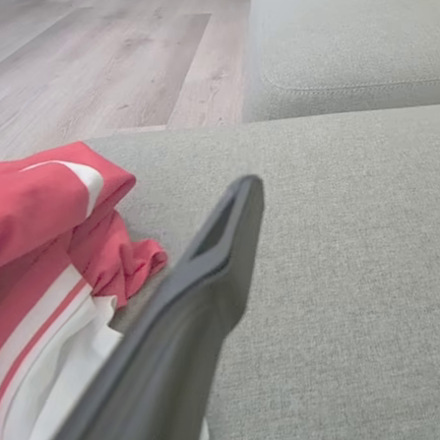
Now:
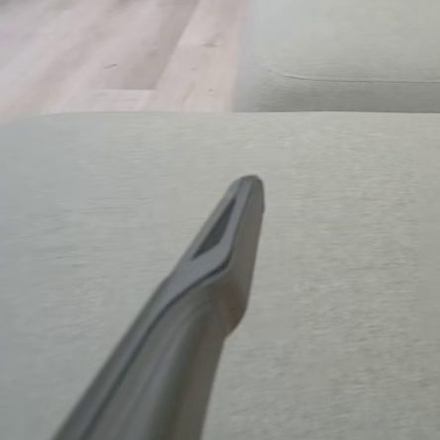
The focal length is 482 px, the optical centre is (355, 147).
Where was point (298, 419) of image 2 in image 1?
[324, 346]
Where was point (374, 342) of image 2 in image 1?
[384, 284]
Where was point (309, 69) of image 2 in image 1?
[310, 81]
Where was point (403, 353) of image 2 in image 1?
[409, 290]
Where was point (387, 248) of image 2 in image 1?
[390, 212]
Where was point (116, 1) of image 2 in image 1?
[122, 47]
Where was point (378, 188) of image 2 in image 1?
[379, 167]
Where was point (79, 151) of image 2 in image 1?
hidden
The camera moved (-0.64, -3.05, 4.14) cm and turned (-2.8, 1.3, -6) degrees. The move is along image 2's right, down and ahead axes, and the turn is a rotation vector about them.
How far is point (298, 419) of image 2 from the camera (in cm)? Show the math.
In image 1: (324, 346)
Lens distortion: small
With the camera's turn undone = (324, 346) rotated by (2.8, -1.3, 6) degrees = (295, 315)
Disparity in y = 315 − 419 = -104 px
Pixels from centre = 315 − 147 = 168 px
Depth = (focal length × move down − pixels from centre × move ahead) / disparity = (482 × (-3.05) − 168 × 4.14) / (-104) = (-1470.1 − 695.52) / (-104) = -2165.62 / (-104) = 20.8 cm
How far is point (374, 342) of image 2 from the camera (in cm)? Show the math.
In image 1: (384, 284)
Lens distortion: small
With the camera's turn undone = (384, 284) rotated by (2.8, -1.3, 6) degrees = (360, 260)
Disparity in y = 260 − 342 = -82 px
Pixels from centre = 260 − 147 = 113 px
Depth = (focal length × move down − pixels from centre × move ahead) / disparity = (482 × (-3.05) − 113 × 4.14) / (-82) = (-1470.1 − 467.82) / (-82) = -1937.92 / (-82) = 23.6 cm
